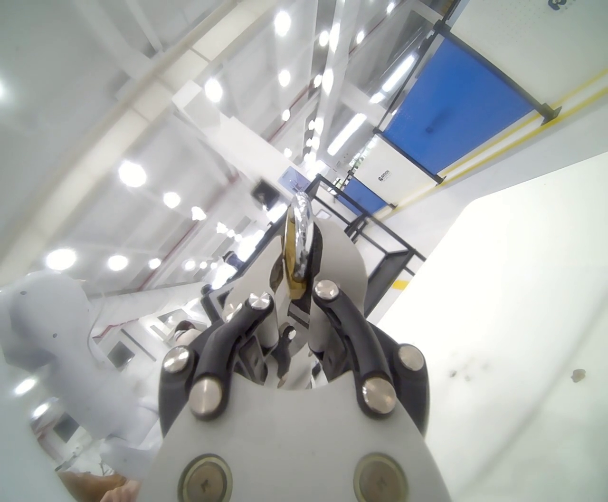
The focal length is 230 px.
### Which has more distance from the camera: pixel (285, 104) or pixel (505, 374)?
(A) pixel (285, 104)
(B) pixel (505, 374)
A

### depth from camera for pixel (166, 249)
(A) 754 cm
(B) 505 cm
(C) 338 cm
B

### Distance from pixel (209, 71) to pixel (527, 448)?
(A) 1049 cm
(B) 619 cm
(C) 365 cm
C

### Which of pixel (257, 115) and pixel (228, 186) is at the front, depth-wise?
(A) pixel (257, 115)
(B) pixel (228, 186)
A

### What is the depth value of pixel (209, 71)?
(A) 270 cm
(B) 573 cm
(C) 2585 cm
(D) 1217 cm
A

